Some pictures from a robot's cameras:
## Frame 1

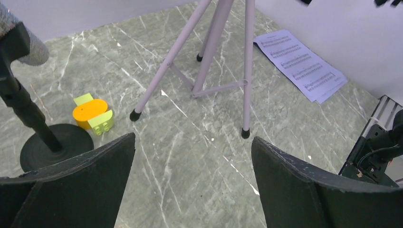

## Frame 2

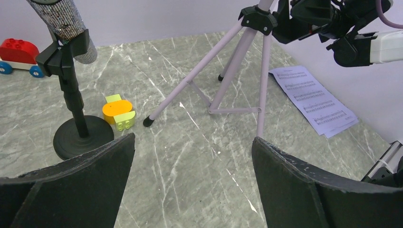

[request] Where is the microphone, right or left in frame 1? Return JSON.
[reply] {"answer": "left"}
